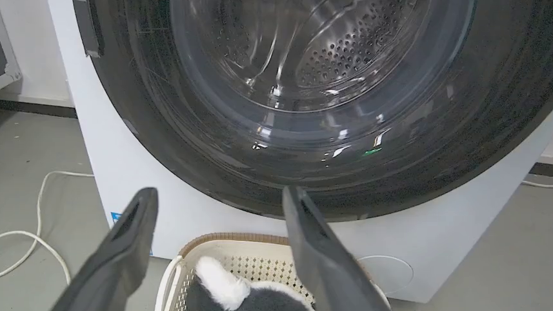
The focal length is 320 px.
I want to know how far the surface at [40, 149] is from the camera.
35.6 in
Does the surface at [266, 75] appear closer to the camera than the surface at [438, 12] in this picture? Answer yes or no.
no
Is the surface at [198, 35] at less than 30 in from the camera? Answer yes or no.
yes
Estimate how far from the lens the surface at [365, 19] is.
15.0 in
